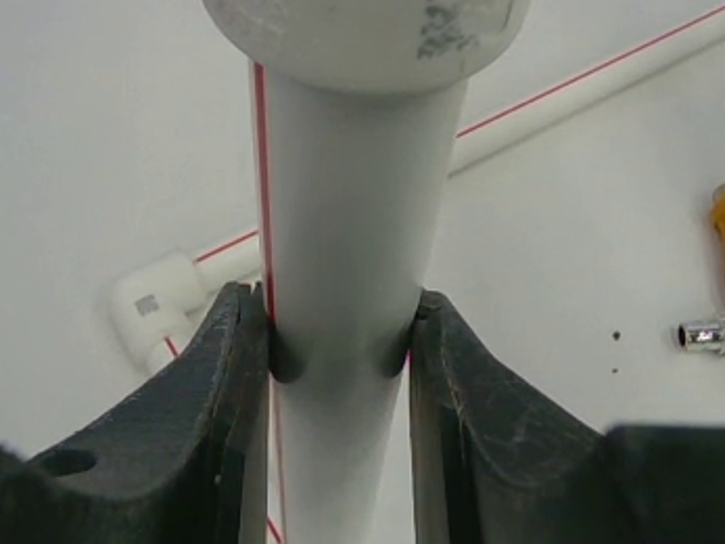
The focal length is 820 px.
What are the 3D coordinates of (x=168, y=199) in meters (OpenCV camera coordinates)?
(-0.117, -0.044, 0.493)

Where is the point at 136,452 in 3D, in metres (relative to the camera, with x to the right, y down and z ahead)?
(-0.021, 0.017, 0.078)

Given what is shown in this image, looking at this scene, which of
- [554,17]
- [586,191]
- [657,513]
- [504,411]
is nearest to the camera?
[657,513]

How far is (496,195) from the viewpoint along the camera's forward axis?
504 millimetres

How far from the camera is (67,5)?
1.900 ft

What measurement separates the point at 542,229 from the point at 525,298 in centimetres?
5.1

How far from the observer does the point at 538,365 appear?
0.446 m

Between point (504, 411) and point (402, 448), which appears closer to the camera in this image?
point (504, 411)

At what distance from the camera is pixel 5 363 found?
43.3cm

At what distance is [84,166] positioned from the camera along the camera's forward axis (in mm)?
504

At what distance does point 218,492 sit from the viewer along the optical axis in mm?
80

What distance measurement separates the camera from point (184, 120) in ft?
1.724

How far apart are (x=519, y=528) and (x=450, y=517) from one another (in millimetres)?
30

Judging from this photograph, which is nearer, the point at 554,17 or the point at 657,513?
the point at 657,513

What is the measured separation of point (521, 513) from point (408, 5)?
1.64 inches

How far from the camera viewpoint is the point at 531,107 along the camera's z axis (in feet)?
1.709

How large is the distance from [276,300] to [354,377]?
2.0 cm

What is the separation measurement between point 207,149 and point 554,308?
233mm

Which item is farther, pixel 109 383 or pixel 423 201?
pixel 109 383

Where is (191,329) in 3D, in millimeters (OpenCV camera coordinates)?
(-88, 29, 423)

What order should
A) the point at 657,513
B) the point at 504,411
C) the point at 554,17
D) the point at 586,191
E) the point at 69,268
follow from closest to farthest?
1. the point at 657,513
2. the point at 504,411
3. the point at 69,268
4. the point at 586,191
5. the point at 554,17

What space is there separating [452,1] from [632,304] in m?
0.427

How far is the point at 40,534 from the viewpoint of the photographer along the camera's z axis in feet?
0.142
